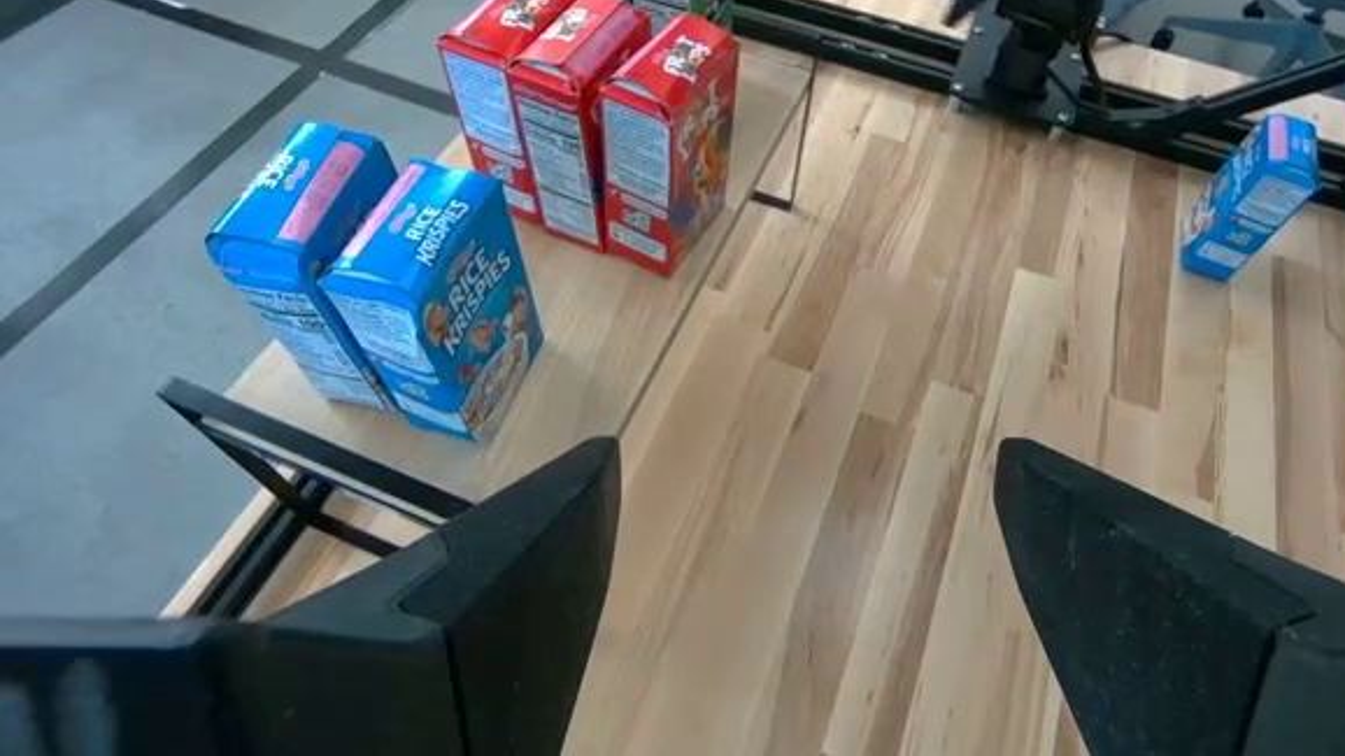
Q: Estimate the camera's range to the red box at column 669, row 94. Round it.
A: approximately 0.35 meters
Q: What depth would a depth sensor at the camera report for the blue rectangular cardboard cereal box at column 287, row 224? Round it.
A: approximately 0.29 meters
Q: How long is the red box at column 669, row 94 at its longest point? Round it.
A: approximately 0.14 meters
